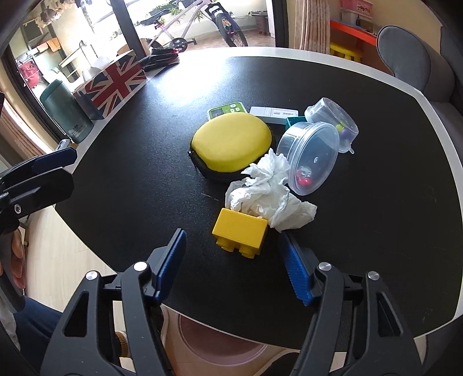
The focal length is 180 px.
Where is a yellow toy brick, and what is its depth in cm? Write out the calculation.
Position in the image: (242, 231)
Edges: (214, 226), (263, 240)
Size in pixels = √((263 − 214)² + (240 − 226)²) = 51 px
True size ≈ 3.2 cm
Distance from the camera = focal length × true size ÷ size in pixels = 180 × 3.2 ÷ 51 = 11.3 cm
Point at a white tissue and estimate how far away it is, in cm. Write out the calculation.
Position in the image: (261, 195)
Edges: (245, 169), (291, 228)
Size in pixels = √((291 − 245)² + (228 − 169)²) = 75 px
True size ≈ 5.0 cm
Distance from the camera = focal length × true size ÷ size in pixels = 180 × 5.0 ÷ 75 = 12.0 cm
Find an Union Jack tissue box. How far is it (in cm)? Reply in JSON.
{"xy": [100, 94], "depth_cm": 26.4}
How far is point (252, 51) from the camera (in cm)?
33.8
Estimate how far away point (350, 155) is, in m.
0.155
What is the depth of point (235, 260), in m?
0.127
